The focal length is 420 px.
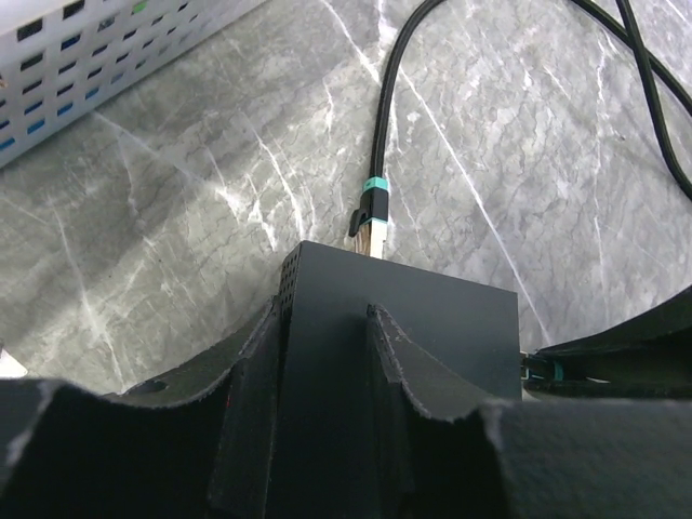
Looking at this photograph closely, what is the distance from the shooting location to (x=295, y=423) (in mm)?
130

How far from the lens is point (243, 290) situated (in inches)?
6.43

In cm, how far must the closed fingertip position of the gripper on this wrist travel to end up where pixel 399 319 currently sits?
2.7

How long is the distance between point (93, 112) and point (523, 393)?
0.217 metres

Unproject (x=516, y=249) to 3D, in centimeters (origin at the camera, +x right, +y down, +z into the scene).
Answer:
(9.2, -0.7, 22.7)

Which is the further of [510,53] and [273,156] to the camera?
[510,53]

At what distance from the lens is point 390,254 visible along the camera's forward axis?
0.194 m

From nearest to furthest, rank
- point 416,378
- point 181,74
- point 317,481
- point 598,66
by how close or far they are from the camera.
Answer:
point 416,378 < point 317,481 < point 181,74 < point 598,66

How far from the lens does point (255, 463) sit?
0.324 feet

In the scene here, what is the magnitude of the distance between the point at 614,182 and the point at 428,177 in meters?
0.151

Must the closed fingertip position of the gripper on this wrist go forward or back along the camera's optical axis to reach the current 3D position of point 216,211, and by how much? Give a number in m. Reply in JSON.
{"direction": "forward", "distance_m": 0.019}

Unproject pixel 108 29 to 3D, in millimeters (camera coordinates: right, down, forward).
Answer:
(-63, -62, 111)

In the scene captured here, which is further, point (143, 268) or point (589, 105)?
point (589, 105)

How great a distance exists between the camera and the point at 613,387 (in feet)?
0.514

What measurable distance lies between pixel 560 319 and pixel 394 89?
0.498 ft

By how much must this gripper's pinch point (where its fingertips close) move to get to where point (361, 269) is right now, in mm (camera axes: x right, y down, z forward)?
(12, -15, 4)

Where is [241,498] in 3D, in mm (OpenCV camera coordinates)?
(-21, 49, 87)

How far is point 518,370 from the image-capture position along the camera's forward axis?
17.0 centimetres

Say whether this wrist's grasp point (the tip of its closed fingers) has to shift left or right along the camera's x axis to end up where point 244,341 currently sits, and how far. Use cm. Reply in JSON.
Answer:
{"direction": "left", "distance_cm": 1.9}

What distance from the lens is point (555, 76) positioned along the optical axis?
0.947 ft

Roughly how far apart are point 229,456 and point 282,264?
0.334 feet

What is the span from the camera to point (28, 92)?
10.8 centimetres

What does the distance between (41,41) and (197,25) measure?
78 mm

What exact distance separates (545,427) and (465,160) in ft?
0.710

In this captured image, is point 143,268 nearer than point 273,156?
Yes

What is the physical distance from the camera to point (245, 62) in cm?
19.4

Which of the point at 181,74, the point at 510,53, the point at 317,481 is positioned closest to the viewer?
the point at 317,481
